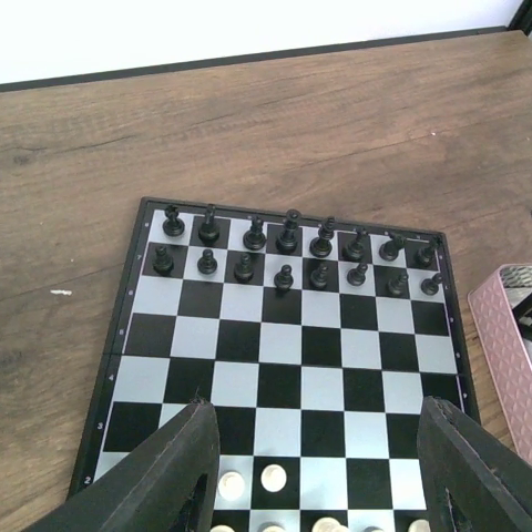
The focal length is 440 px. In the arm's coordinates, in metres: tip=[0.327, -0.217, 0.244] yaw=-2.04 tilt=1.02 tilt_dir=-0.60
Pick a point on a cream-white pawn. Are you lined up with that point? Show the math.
Cream-white pawn: pixel (232, 484)
Spot straight below the gripper: (250, 504)
Offset right in the picture ≈ -0.012 m
Offset up in the picture ≈ 0.011 m
Picture right, in the arm's axes = (cos(yaw), sin(yaw)) = (cos(-2.04), sin(-2.04)) = (-0.452, -0.892)
Picture up, in the arm's axes = (-sin(yaw), cos(yaw)) = (0.892, -0.452)
Move = offset right × picture right + offset up × picture up = -0.012 × (-0.452, -0.892) + 0.011 × (0.892, -0.452) = (0.015, 0.006) m
Target = tip + move = (0.327, -0.217) + (0.015, 0.006) = (0.342, -0.211) m
Distance to move = √(0.015² + 0.006²) = 0.016 m
Lined up (within 0.02 m)? 0.016 < 0.02, so yes
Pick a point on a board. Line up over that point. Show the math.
Board: pixel (316, 377)
Spot straight below the gripper: (250, 504)
Offset right in the picture ≈ 0.042 m
Offset up in the picture ≈ 0.085 m
Picture right, in the arm's axes = (cos(yaw), sin(yaw)) = (cos(-2.04), sin(-2.04)) = (-0.452, -0.892)
Picture up, in the arm's axes = (-sin(yaw), cos(yaw)) = (0.892, -0.452)
Move = offset right × picture right + offset up × picture up = 0.042 × (-0.452, -0.892) + 0.085 × (0.892, -0.452) = (0.057, -0.076) m
Target = tip + move = (0.327, -0.217) + (0.057, -0.076) = (0.384, -0.293) m
Distance to move = √(0.057² + (-0.076)²) = 0.095 m
Lined up already (within 0.02 m)? 0.095 ≥ 0.02, so no
